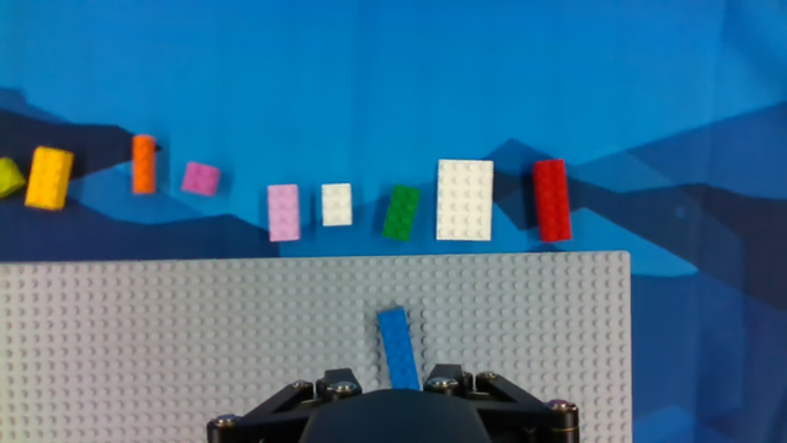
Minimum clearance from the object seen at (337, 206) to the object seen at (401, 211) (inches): 0.8
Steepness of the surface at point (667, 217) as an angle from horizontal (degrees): 0
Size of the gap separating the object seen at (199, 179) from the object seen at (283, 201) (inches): 1.1
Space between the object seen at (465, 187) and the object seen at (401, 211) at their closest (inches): 0.5
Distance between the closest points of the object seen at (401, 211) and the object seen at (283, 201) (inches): 1.9
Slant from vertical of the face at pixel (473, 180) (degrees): 88
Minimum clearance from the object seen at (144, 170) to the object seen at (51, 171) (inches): 1.5
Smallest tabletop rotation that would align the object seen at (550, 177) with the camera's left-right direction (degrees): 85
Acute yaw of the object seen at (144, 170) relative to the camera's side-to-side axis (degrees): 87
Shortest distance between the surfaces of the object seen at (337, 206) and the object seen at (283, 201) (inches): 0.6
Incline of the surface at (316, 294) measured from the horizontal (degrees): 2
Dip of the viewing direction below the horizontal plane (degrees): 89
